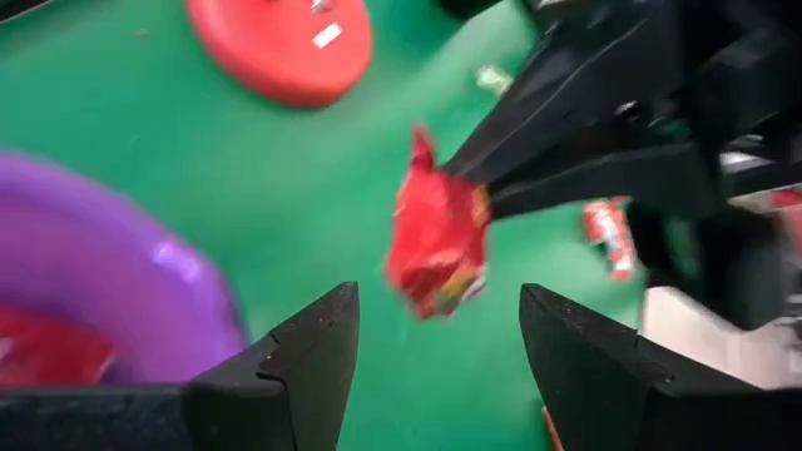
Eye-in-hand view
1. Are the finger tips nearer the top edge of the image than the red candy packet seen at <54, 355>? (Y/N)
Y.
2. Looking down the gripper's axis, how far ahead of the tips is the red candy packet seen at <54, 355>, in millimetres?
I'd say 50 millimetres.
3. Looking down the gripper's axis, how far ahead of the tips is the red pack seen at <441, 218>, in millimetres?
I'd say 15 millimetres.
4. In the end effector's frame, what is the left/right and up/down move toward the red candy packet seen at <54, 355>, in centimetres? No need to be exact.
It's 16 centimetres to the left and 6 centimetres down in the gripper's frame.
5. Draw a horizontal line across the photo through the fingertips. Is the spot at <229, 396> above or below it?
The spot at <229, 396> appears below the fingertips in the photo.
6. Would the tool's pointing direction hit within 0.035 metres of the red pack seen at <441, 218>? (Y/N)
Y
